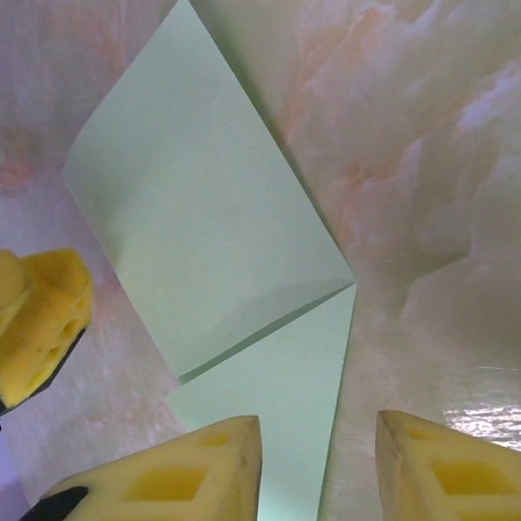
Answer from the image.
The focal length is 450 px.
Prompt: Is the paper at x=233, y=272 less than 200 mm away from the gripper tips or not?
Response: yes

